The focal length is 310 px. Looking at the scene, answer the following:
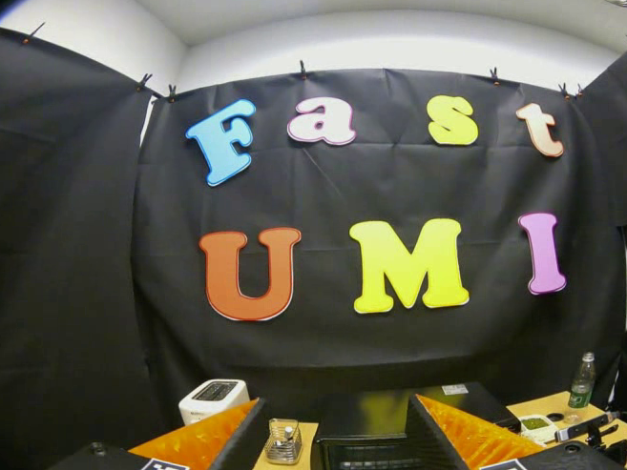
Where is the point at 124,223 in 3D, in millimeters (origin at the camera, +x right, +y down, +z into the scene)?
(-586, -58, 816)

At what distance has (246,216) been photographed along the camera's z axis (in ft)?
2.850

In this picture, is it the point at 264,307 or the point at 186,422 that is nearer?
the point at 186,422

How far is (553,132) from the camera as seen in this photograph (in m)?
0.789

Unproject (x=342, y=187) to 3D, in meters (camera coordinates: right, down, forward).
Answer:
(0.079, -0.155, 0.854)

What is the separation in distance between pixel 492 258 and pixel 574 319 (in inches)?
15.85

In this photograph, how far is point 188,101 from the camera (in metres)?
0.988

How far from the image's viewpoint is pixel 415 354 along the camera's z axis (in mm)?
719

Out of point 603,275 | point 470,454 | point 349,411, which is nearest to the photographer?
point 470,454

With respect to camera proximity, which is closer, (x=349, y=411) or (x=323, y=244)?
(x=349, y=411)

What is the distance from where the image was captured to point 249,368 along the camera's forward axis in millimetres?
763

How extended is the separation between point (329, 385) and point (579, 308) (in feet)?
2.757

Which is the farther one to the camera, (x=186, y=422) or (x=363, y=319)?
(x=363, y=319)

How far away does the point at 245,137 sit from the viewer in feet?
3.042

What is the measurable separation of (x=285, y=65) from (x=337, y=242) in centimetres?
94.4

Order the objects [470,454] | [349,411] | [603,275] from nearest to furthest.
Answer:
[470,454] < [349,411] < [603,275]

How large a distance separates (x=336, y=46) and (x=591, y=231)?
129.0 cm

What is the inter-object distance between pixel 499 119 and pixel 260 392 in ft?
4.089

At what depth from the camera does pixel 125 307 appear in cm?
76.0

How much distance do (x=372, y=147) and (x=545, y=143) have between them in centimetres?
61.9

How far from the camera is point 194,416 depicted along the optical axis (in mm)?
479

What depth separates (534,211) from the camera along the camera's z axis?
756 mm

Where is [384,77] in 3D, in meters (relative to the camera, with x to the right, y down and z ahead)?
(0.228, -0.639, 0.922)
